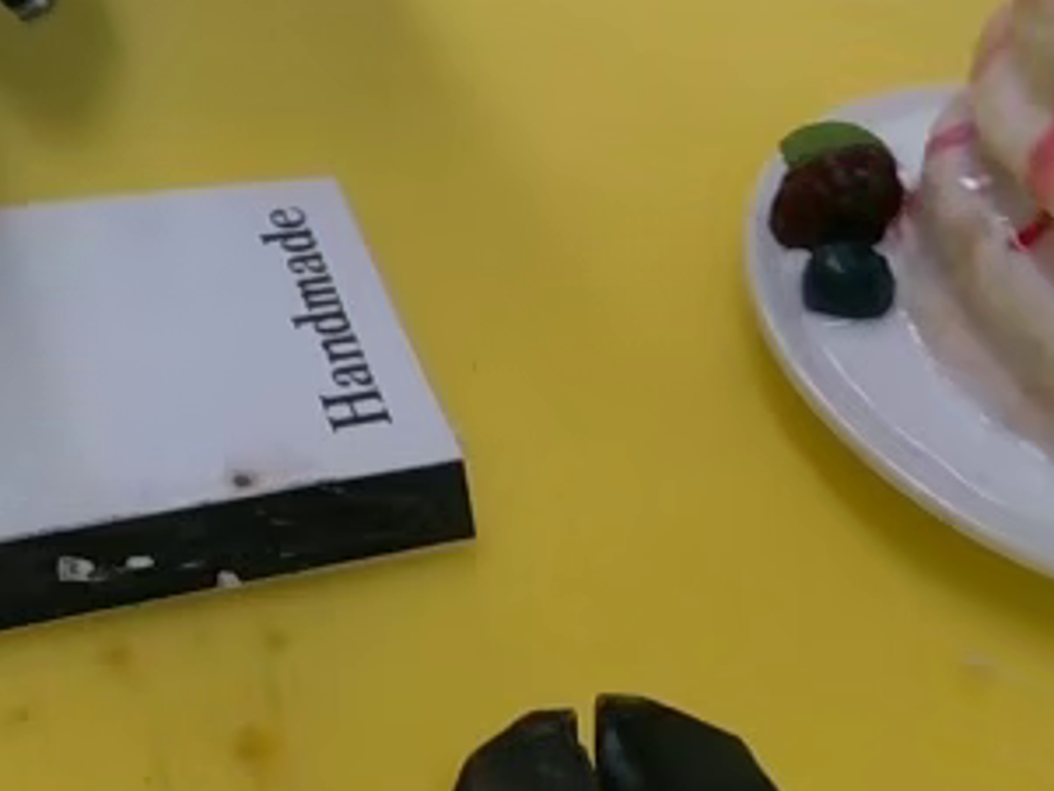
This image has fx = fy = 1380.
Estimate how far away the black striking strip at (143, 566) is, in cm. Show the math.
Real size ≈ 1.0 cm
Edge pixels: (134, 518), (150, 601)
Size in pixels = √((150 - 134)² + (601 - 518)²) = 85 px
Depth = focal length · real size / size in pixels = 1380 · 1.0 / 85 = 16.2 cm
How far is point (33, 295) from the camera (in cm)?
19.3
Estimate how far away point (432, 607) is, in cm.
18.0
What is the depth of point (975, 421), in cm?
19.5
